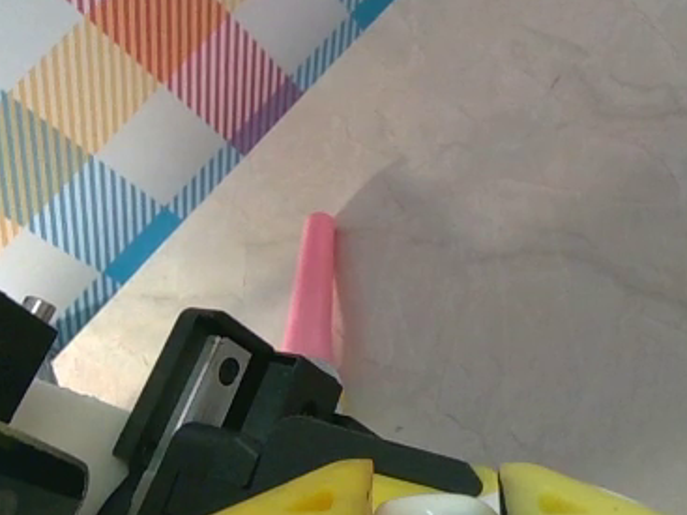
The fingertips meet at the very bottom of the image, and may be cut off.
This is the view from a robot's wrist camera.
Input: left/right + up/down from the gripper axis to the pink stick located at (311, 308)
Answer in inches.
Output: 3.1 left, 7.5 down
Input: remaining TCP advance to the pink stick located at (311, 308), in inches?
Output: 13.5
